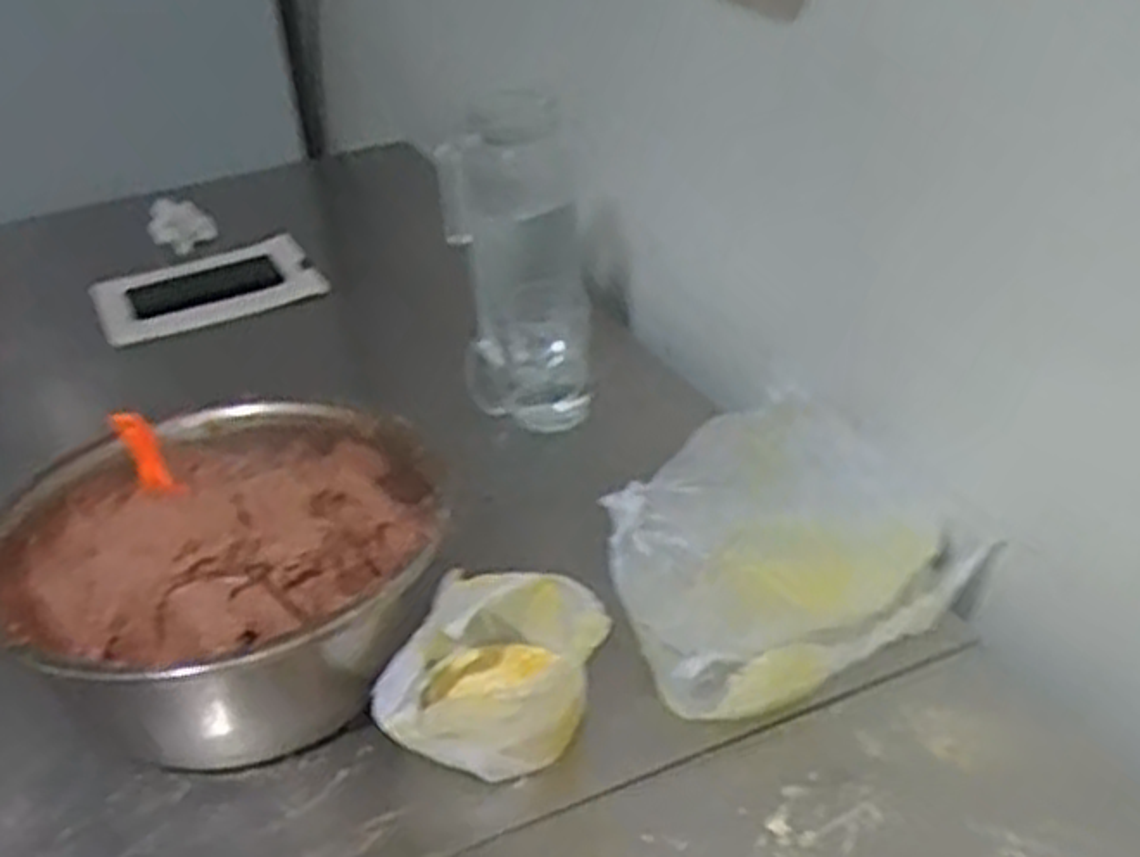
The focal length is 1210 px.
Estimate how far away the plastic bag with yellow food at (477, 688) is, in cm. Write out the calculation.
Opposite edges: (551, 573), (459, 771)
True size ≈ 13.0 cm
Size in the image = √((551 - 459)² + (771 - 573)²) = 218 px
Distance = focal length × true size / size in the image = 1210 × 13.0 / 218 = 72.2 cm
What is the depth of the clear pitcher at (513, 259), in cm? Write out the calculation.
Opposite edges: (493, 91), (544, 432)
True size ≈ 29.3 cm
Size in the image = √((544 - 493)² + (432 - 91)²) = 345 px
Distance = focal length × true size / size in the image = 1210 × 29.3 / 345 = 102.8 cm
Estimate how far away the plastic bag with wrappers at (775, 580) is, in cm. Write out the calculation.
Opposite edges: (664, 703), (986, 532)
True size ≈ 23.9 cm
Size in the image = √((986 - 664)² + (703 - 532)²) = 365 px
Distance = focal length × true size / size in the image = 1210 × 23.9 / 365 = 79.2 cm
